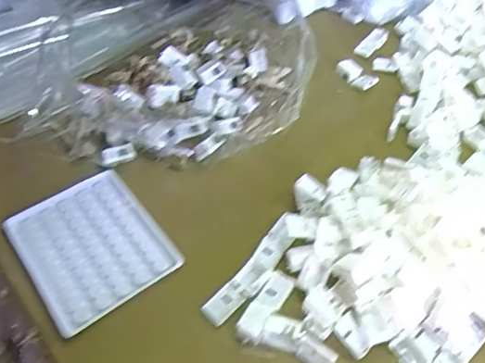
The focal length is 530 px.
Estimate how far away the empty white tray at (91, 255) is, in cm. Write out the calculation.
Opposite edges: (32, 283), (145, 209)
True size ≈ 10.9 cm
Size in the image = √((145 − 32)² + (283 − 209)²) = 135 px
Distance from the camera = focal length × true size ÷ size in the image = 530 × 10.9 ÷ 135 = 42.8 cm
